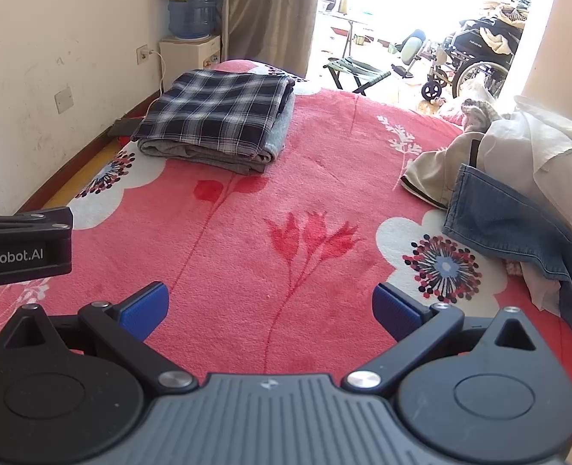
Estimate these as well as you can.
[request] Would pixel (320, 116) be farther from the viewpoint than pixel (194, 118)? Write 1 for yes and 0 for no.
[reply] 1
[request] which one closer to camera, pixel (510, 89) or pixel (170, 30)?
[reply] pixel (510, 89)
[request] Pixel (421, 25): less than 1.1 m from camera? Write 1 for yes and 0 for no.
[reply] 0
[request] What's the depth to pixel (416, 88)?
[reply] 1.95 m
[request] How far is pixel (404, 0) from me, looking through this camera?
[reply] 2.29 m
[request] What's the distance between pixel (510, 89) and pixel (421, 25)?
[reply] 1.70 m
